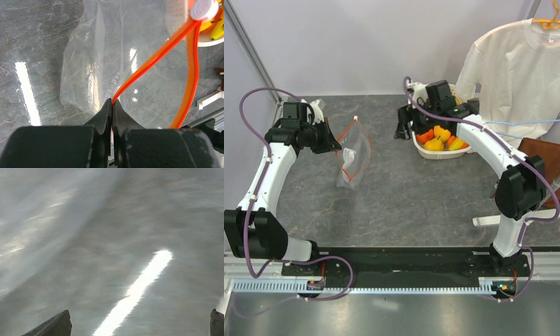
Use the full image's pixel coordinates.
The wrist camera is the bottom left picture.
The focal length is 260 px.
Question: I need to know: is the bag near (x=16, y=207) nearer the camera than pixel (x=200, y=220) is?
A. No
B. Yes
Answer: A. No

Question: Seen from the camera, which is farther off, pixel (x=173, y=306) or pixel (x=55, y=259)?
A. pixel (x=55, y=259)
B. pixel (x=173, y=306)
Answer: A. pixel (x=55, y=259)

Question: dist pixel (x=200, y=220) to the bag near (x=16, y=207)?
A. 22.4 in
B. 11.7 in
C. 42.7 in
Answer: B. 11.7 in

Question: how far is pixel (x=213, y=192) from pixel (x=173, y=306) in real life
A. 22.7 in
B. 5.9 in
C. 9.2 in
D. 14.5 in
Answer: B. 5.9 in

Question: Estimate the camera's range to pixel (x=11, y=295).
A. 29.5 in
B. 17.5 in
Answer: B. 17.5 in

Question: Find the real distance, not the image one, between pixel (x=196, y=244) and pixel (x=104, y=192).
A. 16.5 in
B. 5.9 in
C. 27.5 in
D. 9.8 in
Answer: B. 5.9 in

